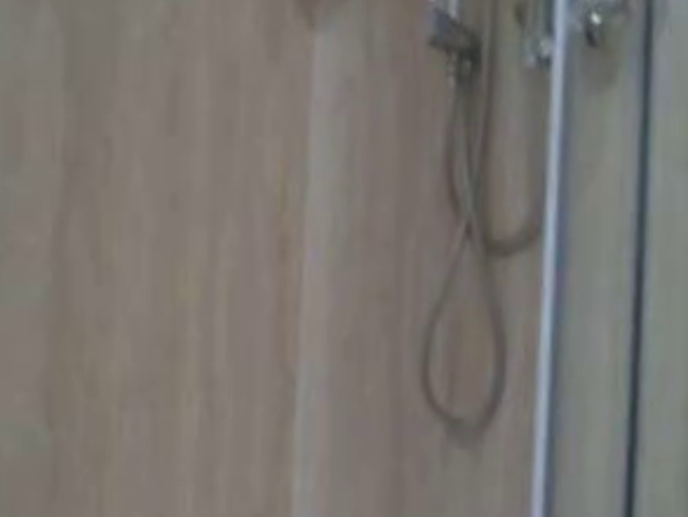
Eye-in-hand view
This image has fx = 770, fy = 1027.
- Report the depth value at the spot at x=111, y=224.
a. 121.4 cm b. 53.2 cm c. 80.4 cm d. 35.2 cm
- a. 121.4 cm
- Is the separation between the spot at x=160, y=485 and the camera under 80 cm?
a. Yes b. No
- b. No
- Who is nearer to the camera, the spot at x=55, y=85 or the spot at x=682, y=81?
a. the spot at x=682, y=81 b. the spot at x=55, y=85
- a. the spot at x=682, y=81
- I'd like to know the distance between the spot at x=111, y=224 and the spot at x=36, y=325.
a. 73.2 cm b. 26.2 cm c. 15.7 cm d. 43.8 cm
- c. 15.7 cm
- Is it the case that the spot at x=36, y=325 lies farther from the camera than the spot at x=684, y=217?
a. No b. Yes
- b. Yes
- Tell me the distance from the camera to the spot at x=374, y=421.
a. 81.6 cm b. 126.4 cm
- b. 126.4 cm
